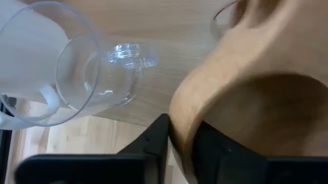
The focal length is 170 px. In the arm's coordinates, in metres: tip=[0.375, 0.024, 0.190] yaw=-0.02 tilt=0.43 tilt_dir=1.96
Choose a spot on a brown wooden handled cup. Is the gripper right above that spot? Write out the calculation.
Brown wooden handled cup: at (256, 97)
Spot straight below the gripper: (180, 122)
Gap right in the image ≈ 0.053 m
Gap up in the image ≈ 0.017 m
Image right, in the arm's axes = (cos(yaw), sin(yaw)) = (cos(-0.02), sin(-0.02)) = (1.000, -0.020)
Image up, in the arm's axes = (-sin(yaw), cos(yaw)) = (0.020, 1.000)
Move = gap right × image right + gap up × image up = 0.053 × (1.000, -0.020) + 0.017 × (0.020, 1.000) = (0.053, 0.016) m
Target = tip + move = (0.375, 0.024) + (0.053, 0.016) = (0.428, 0.040) m
Length of the move = √(0.053² + 0.016²) = 0.055 m
Lined up (within 0.02 m)? 0.055 ≥ 0.02, so no
